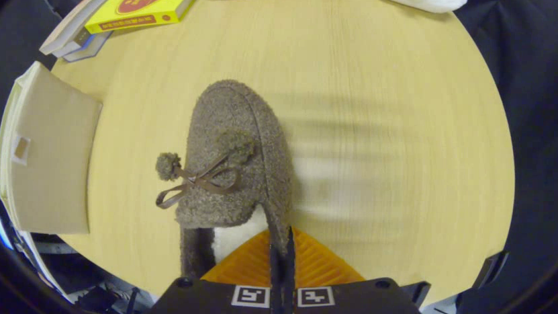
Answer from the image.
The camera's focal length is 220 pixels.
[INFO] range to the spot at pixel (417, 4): 242 mm
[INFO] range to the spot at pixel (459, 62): 248 mm
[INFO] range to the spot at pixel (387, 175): 222 mm
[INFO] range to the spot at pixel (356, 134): 234 mm
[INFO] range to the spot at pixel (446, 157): 219 mm
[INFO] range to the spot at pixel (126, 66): 287 mm
